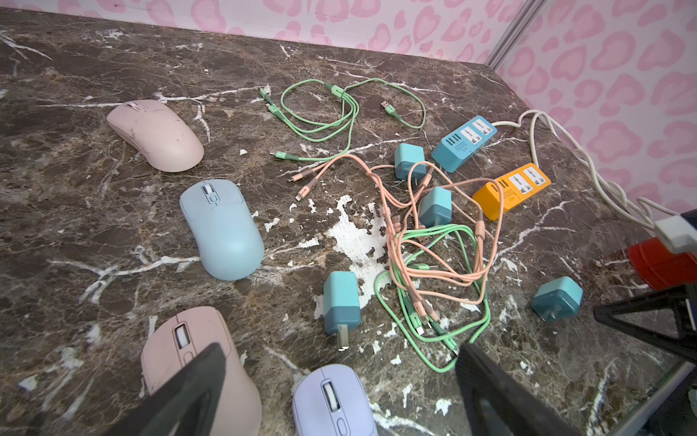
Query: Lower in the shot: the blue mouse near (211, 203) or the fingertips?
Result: the fingertips
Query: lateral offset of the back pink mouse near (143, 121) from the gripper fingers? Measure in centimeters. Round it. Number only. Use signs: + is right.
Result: -21
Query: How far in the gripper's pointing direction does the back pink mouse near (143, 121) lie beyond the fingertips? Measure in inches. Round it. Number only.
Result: 9
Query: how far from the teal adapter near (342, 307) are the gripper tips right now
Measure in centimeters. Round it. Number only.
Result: 12
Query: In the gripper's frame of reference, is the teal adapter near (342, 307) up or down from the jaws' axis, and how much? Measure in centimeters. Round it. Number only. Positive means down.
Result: 8
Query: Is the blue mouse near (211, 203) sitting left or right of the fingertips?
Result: left
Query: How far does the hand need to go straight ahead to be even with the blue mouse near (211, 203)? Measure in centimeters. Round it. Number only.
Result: 16
